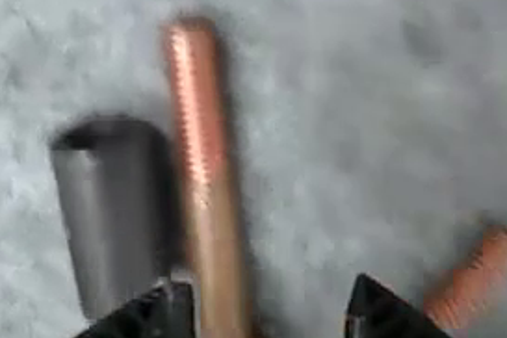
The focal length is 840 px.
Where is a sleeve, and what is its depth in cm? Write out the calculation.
Pixel: (112, 212)
Edge pixels: (64, 224), (175, 201)
Size in the image = sqrt((175 - 64)^2 + (224 - 201)^2) = 113 px
Physical size: about 2.1 cm
Depth = focal length * physical size / size in the image = 840 * 2.1 / 113 = 15.6 cm
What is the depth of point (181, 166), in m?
0.152
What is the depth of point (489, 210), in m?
0.160
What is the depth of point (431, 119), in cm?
15.1
